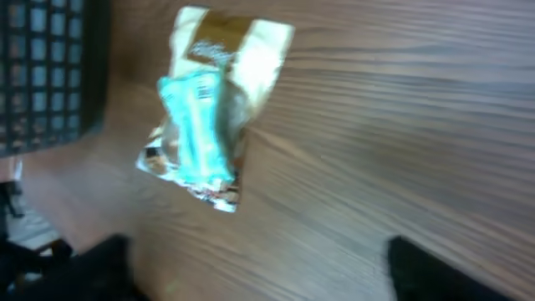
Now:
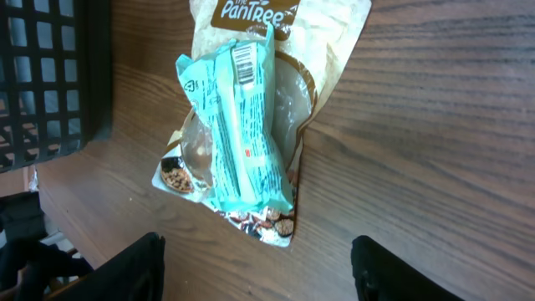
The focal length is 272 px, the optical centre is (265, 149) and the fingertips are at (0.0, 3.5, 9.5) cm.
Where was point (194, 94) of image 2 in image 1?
[170, 103]
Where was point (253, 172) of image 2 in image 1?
[207, 155]
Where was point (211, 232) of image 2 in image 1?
[180, 206]
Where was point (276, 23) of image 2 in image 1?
[226, 62]
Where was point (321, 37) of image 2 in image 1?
[255, 71]
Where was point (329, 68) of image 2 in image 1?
[260, 91]
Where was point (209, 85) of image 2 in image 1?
[180, 98]
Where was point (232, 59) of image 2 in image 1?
[196, 83]
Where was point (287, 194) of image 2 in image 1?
[229, 170]
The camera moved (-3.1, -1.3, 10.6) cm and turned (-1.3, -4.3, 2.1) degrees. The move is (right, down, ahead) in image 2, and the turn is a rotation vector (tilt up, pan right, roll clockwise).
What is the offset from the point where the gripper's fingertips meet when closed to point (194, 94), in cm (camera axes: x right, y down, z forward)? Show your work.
In image 1: (170, 103)
Lens distortion: small
With the camera's turn undone = (170, 103) rotated by (1.3, 4.3, -2.1) degrees = (190, 101)
Shift in y = 101 - 94 = 7 px, too small to triangulate
Depth ≈ 19.3 cm
Right of the camera = (x - centre x) · depth / focal length = (194 - 265) · 19.3 / 272 = -5.0 cm
Down from the camera = (y - centre y) · depth / focal length = (94 - 149) · 19.3 / 272 = -3.9 cm
From the fingertips = (right, down, depth) - fingertips = (-5.0, -3.9, 19.3) - (0.0, 3.5, 9.5) = (-5.0, -7.4, 9.8) cm
Between the fingers? no
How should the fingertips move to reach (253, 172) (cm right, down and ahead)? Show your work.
In image 1: (207, 155)
Lens distortion: small
With the camera's turn undone = (207, 155) rotated by (1.3, 4.3, -2.1) degrees = (228, 151)
Shift in x = 228 - 253 = -25 px
Pixels from centre = 228 - 265 = -37 px
Depth = (focal length · move right - pixels from centre · move ahead) / shift = (272 · (-3.1) - (-37) · 10.6) / (-25) = (-843.2 - (-392.2)) / (-25) = -451 / (-25) = 18.0 cm
Right of the camera = (x - centre x) · depth / focal length = (253 - 265) · 18.0 / 272 = -0.8 cm
Down from the camera = (y - centre y) · depth / focal length = (172 - 149) · 18.0 / 272 = 1.5 cm
From the fingertips = (right, down, depth) - fingertips = (-0.8, 1.5, 18.0) - (0.0, 3.5, 9.5) = (-0.8, -2.0, 8.5) cm
Between the fingers? no
